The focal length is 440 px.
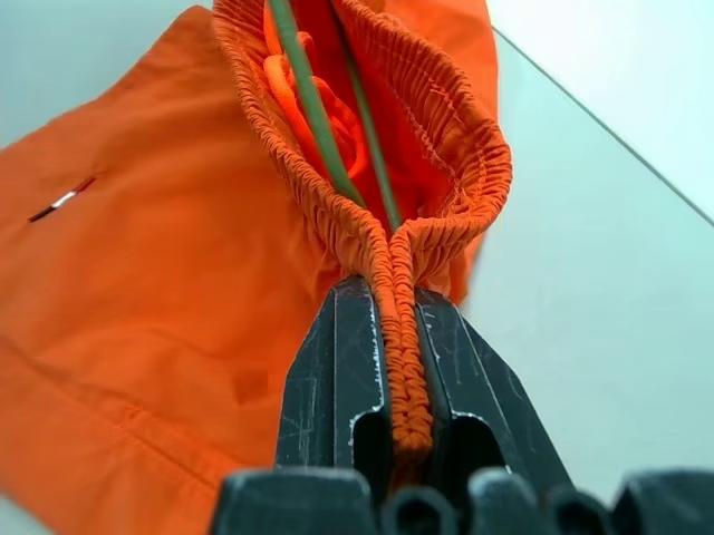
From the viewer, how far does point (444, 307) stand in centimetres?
7.4

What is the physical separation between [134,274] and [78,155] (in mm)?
80

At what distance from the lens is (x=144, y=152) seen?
23.4 cm

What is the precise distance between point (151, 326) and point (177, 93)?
0.141 meters

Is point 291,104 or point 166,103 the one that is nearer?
point 291,104

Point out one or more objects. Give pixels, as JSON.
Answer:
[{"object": "wire hanger", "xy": [317, 117]}]

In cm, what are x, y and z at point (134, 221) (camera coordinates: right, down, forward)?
(-10.8, -2.3, 21.7)

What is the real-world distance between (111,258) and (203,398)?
8.4cm

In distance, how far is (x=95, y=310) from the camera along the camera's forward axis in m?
0.189

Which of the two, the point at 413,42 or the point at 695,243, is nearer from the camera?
the point at 413,42

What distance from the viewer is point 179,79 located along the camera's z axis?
257 mm

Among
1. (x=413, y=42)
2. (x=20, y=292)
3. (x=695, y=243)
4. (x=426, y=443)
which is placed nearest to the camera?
(x=426, y=443)

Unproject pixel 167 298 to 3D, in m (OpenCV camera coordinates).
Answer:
(-0.083, 0.014, 0.199)

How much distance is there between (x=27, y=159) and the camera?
0.226m

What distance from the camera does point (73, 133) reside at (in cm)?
23.5

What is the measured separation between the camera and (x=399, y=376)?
0.211ft

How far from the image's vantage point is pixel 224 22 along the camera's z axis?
147mm

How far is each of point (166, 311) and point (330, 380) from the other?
0.157 metres
